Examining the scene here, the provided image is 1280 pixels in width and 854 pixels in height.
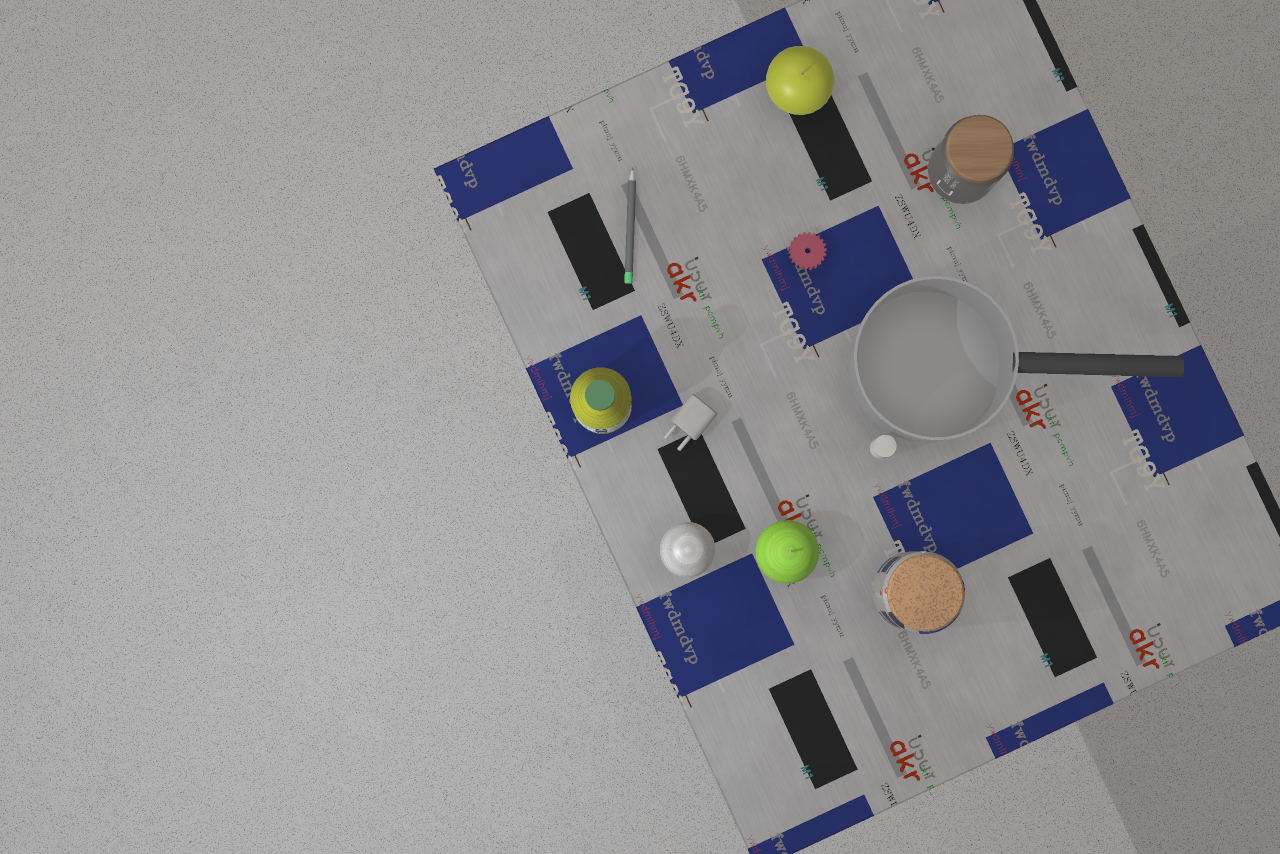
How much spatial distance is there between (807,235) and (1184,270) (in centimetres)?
89.6

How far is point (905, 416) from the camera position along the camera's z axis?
243.1 centimetres

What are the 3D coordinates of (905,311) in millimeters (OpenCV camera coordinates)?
(285, -124, 2437)

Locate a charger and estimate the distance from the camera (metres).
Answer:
(692, 419), 2.412 metres

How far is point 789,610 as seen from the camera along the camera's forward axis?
242.4cm

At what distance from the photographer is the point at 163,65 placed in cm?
314.7

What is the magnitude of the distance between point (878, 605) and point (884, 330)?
0.296 metres

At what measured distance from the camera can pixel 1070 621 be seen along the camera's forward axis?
7.948 feet

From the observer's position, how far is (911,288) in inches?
94.45

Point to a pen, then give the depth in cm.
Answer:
(630, 228), 243.8 cm

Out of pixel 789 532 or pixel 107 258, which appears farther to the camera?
pixel 107 258

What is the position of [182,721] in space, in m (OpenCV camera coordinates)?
(-0.623, 0.401, 3.097)

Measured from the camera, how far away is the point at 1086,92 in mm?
3140

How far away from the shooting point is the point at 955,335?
243.6 centimetres

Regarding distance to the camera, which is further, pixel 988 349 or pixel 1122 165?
pixel 1122 165

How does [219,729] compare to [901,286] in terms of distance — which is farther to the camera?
[219,729]

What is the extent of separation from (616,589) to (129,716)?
68.6cm

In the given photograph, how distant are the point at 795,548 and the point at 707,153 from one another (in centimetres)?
43.9

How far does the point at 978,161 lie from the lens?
2.309 m
